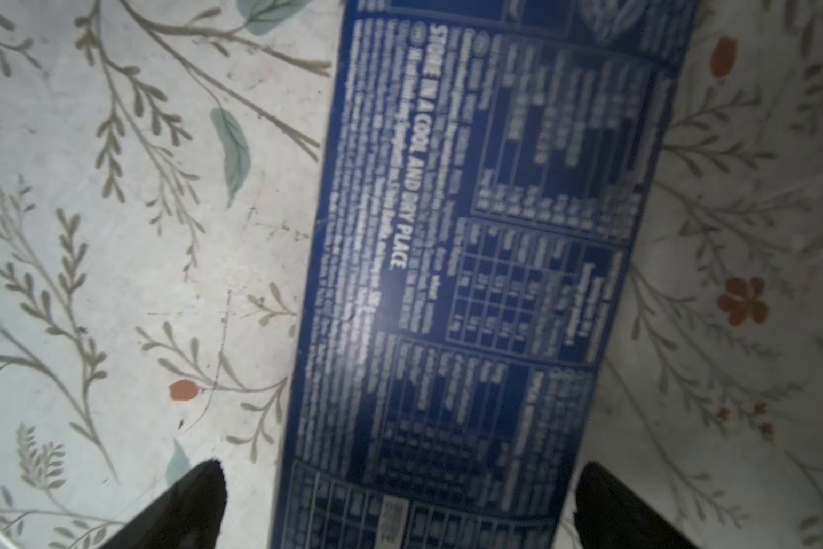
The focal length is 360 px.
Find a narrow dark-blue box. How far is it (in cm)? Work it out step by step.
Pixel: (460, 271)
Edges: (311, 261), (617, 304)
Size in the image = √((617 - 311)² + (304 - 261)²) = 309 px
True size ≈ 6.5 cm
Distance = focal length · true size / size in the image = 360 · 6.5 / 309 = 7.6 cm
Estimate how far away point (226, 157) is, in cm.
10.9
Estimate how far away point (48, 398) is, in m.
0.12
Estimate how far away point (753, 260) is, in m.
0.10
